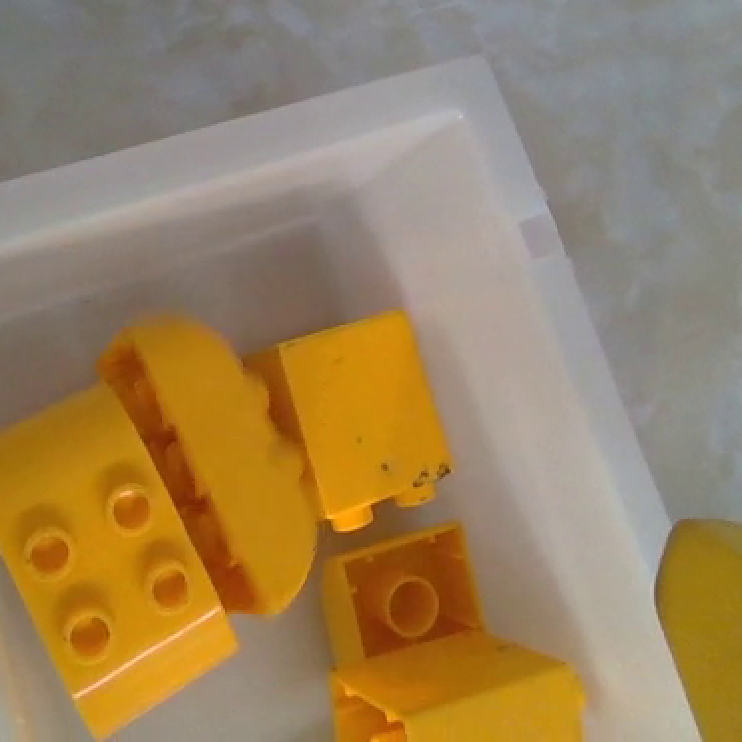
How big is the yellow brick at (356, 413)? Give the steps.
Actual size ≈ 3.9 cm
Opposite edges: (324, 331), (390, 498)
Size in the image = sqrt((390 - 324)^2 + (498 - 331)^2) = 180 px
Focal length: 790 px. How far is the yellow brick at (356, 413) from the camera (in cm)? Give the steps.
Distance from the camera = focal length * actual size / size in the image = 790 * 3.9 / 180 = 17.1 cm
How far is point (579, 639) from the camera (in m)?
0.15
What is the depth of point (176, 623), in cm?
14.5
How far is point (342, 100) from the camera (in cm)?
13.3
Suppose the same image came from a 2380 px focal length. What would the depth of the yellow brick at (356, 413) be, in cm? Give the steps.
Distance from the camera = focal length * actual size / size in the image = 2380 * 3.9 / 180 = 51.6 cm
